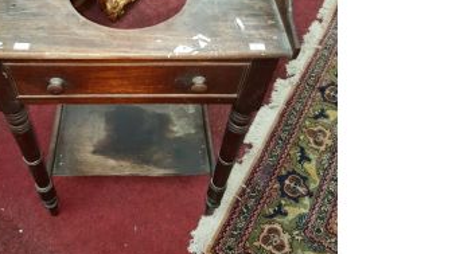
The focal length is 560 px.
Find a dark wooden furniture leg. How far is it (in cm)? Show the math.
Location: (238, 125)
Endpoints: (205, 214), (267, 59)
Span in the image = √((267 - 205)² + (214 - 59)²) = 167 px
Real span ≈ 35.7 cm
Depth = focal length · real span / span in the image = 560 · 35.7 / 167 = 119.7 cm
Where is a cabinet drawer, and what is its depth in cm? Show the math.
Location: (123, 79)
Endpoints: (10, 77), (241, 74)
Span in the image = √((241 - 10)² + (77 - 74)²) = 231 px
Real span ≈ 46.2 cm
Depth = focal length · real span / span in the image = 560 · 46.2 / 231 = 112.0 cm
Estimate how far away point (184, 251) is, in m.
1.572
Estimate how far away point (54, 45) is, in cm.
106.4
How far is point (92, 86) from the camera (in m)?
1.147
